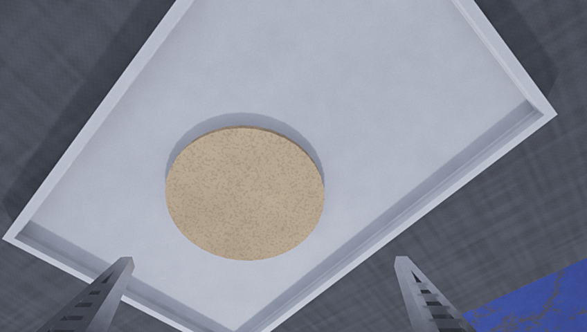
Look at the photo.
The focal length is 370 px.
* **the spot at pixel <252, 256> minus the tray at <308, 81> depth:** 0.046 m
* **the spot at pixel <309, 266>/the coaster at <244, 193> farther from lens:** The spot at pixel <309, 266>
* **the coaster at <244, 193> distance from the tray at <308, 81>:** 0.069 m
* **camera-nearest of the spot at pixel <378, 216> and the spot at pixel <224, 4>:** The spot at pixel <224, 4>
